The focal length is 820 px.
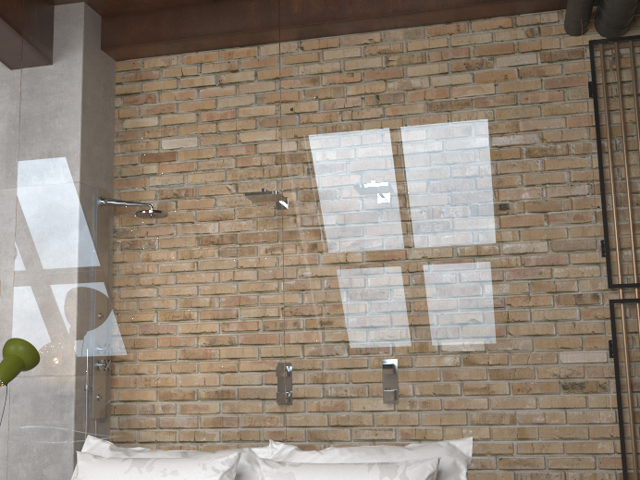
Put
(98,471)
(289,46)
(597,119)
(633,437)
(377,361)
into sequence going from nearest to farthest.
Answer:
(98,471)
(377,361)
(289,46)
(633,437)
(597,119)

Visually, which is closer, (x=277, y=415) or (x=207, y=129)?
(x=277, y=415)

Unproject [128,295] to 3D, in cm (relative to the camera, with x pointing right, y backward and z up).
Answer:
(-93, -399, -27)

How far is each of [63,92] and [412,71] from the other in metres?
1.80

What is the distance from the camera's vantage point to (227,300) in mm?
3867

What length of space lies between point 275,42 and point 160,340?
5.08 feet

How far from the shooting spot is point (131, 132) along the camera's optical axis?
4121 millimetres

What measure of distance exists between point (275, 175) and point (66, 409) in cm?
152

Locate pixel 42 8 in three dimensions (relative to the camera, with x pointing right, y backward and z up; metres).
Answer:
(-1.47, -4.35, 1.22)

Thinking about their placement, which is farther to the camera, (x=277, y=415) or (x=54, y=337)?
(x=54, y=337)

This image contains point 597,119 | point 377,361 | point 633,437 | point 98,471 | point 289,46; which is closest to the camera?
point 98,471

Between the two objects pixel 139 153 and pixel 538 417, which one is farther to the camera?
pixel 139 153

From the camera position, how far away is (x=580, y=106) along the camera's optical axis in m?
3.63

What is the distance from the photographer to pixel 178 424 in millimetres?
3827

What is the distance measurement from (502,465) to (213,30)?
8.12 feet

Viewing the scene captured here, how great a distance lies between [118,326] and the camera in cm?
397

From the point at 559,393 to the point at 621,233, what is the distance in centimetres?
134

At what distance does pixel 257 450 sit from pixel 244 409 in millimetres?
283

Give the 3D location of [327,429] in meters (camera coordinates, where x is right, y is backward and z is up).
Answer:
(0.04, -3.66, -0.85)

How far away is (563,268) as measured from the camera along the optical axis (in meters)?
3.54

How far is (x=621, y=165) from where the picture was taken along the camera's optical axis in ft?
14.7

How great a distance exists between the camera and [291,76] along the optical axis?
3.97 m

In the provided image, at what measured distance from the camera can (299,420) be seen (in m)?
3.70
